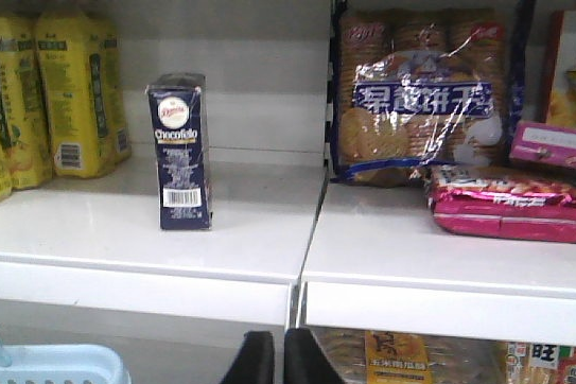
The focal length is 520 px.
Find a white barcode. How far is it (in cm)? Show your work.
Location: (173, 196)
Endpoints: (162, 197), (201, 197)
Apparent span = 201 - 162 = 39 px
Physical span ~ 3.2 cm
Depth = focal length * physical span / apparent span = 520 * 3.2 / 39 = 42.7 cm
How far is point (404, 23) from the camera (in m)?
0.546
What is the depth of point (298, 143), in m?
0.678
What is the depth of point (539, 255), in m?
0.385
